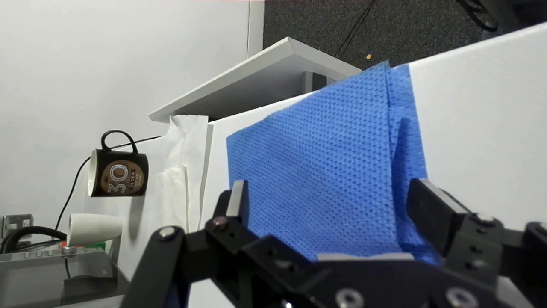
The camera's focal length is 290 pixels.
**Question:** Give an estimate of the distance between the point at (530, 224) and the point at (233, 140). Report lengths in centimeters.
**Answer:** 24.0 cm

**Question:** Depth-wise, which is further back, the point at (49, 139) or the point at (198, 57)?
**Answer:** the point at (198, 57)

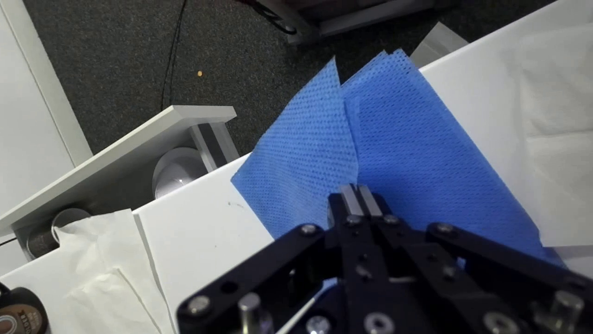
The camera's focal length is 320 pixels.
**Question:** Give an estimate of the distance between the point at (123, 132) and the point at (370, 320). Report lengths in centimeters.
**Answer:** 172.3 cm

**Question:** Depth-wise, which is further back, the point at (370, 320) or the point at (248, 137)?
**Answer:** the point at (248, 137)

